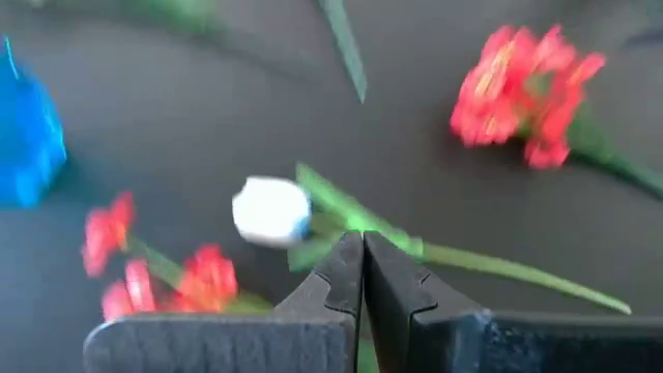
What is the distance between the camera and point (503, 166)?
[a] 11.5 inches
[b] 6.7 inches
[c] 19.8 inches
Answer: [a] 11.5 inches
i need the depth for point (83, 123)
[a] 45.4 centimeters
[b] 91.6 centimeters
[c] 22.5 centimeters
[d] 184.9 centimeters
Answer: [c] 22.5 centimeters
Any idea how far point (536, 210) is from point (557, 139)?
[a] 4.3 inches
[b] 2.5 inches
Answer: [b] 2.5 inches
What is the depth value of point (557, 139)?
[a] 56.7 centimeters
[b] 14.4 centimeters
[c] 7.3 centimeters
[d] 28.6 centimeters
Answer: [d] 28.6 centimeters
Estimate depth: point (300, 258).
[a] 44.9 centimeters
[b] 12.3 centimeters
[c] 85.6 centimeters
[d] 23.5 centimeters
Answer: [d] 23.5 centimeters
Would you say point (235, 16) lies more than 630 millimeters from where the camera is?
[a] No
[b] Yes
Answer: [a] No
